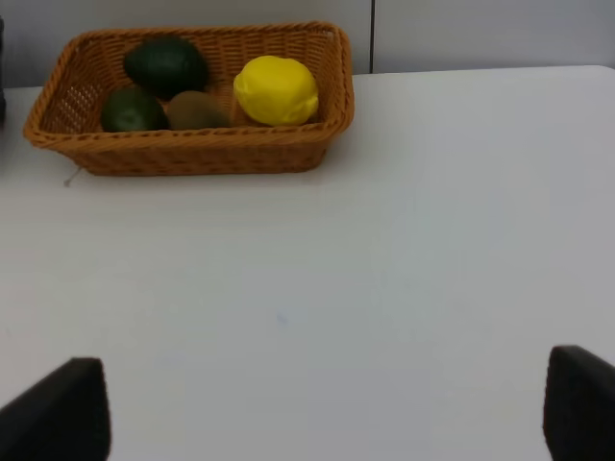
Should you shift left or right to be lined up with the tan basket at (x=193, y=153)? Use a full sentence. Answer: Aligning the TCP with the tan basket requires a shift to the left.
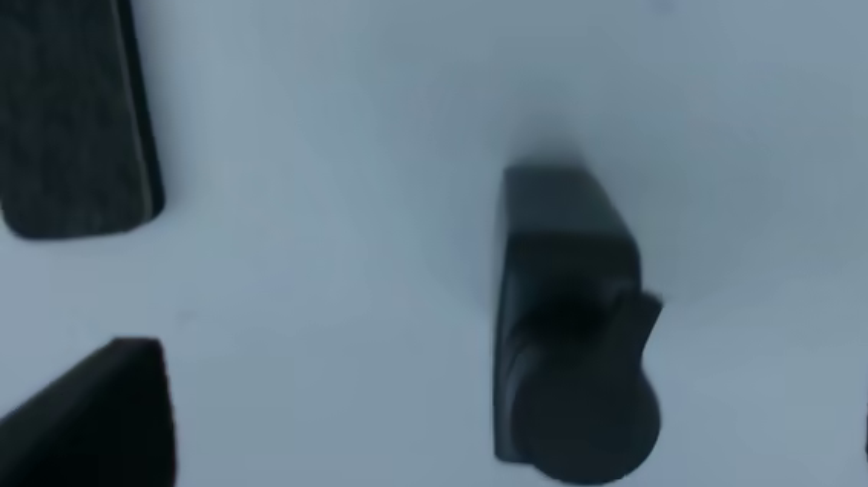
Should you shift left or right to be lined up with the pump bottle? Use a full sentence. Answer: Aligning the TCP with the pump bottle requires a shift to the right.
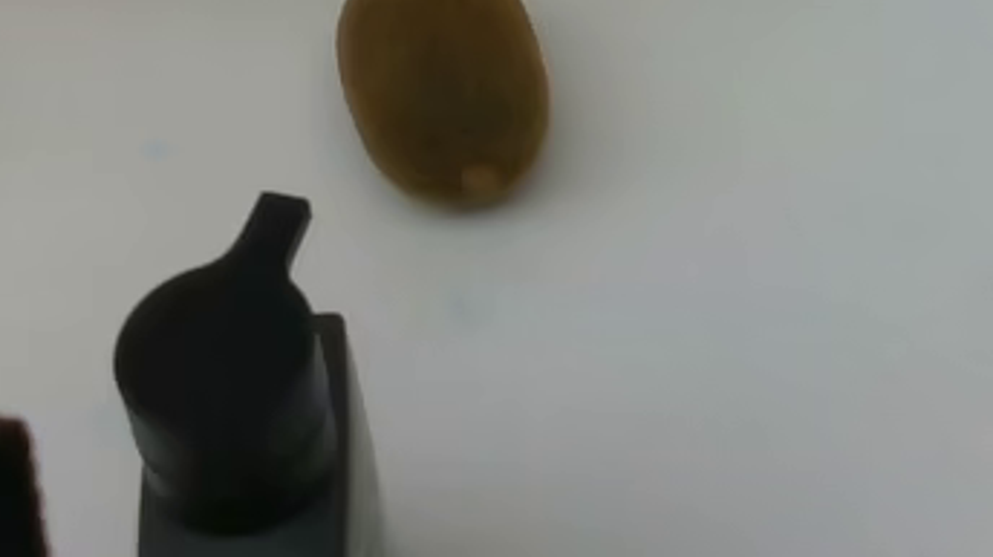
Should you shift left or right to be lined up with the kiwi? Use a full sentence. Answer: Aligning the TCP with the kiwi requires a shift to the left.
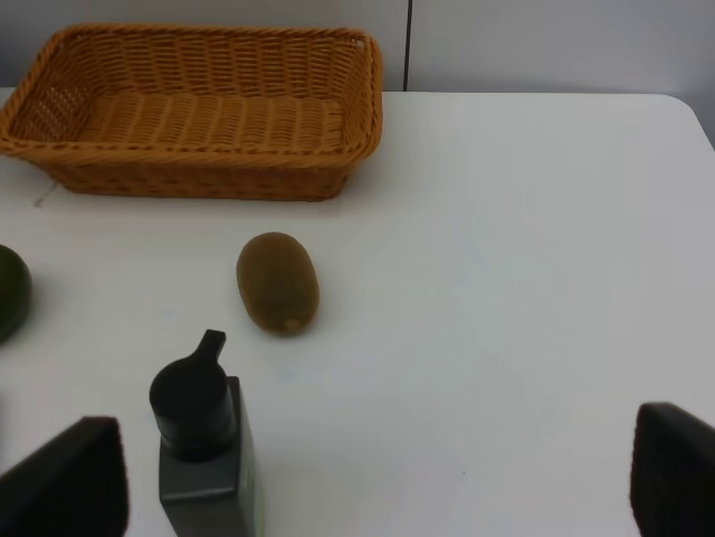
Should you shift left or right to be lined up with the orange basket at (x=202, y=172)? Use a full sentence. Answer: Aligning the TCP with the orange basket requires a shift to the left.
